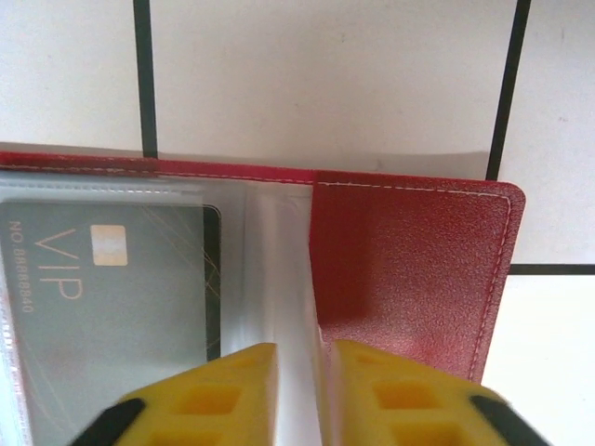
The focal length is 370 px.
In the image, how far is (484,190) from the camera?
0.100 metres

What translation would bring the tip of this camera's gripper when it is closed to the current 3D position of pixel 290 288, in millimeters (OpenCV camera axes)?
(-4, -17, 14)

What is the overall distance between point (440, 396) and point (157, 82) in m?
0.096

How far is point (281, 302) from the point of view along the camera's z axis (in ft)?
0.354

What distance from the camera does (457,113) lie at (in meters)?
0.104

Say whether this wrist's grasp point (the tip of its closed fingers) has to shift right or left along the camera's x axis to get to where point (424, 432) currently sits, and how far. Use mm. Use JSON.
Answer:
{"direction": "right", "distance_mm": 18}

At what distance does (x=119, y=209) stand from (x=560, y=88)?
12.7cm

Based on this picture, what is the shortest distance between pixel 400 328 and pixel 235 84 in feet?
0.276

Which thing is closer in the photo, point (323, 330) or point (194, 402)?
point (194, 402)

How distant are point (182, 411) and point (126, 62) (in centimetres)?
8.3

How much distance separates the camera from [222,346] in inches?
4.20

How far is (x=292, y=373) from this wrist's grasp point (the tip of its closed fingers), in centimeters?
2.5

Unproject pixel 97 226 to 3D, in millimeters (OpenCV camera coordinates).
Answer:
(-51, 0, 93)

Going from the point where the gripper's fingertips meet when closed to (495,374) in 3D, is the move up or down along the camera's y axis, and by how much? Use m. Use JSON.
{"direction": "down", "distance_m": 0.019}

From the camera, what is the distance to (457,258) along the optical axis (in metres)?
0.106

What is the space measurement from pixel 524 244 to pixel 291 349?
8.2 cm

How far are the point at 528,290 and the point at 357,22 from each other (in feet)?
0.332

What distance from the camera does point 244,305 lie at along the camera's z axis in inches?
4.17

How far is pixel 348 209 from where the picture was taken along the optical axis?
0.101 meters

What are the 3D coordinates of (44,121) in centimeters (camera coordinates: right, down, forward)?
(-6.6, -2.7, 9.4)

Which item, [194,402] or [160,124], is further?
[160,124]

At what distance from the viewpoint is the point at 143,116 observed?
9.7 centimetres

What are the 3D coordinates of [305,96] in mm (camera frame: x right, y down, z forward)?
(2, -35, 99)

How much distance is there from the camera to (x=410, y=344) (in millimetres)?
112
